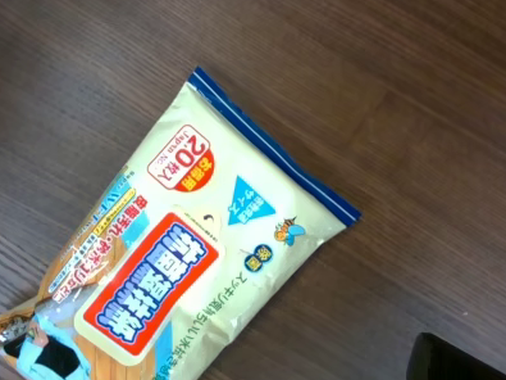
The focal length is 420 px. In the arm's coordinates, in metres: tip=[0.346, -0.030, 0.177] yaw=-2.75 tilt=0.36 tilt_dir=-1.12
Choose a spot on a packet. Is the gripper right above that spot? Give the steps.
Packet: at (210, 217)
Going straight down, the gripper lands at: (205, 240)
Error right in the picture ≈ 0.003 m
Error up in the picture ≈ 0.014 m
Picture right, in the arm's axes = (cos(yaw), sin(yaw)) = (cos(-2.75), sin(-2.75)) = (-0.924, -0.382)
Picture up, in the arm's axes = (-sin(yaw), cos(yaw)) = (0.382, -0.924)
Move = error right × picture right + error up × picture up = 0.003 × (-0.924, -0.382) + 0.014 × (0.382, -0.924) = (0.003, -0.014) m
New position = tip + move = (0.346, -0.030) + (0.003, -0.014) = (0.349, -0.044) m
Length of the move = √(0.003² + (-0.014)²) = 0.014 m
Lined up (within 0.02 m)? 0.014 < 0.02, so yes
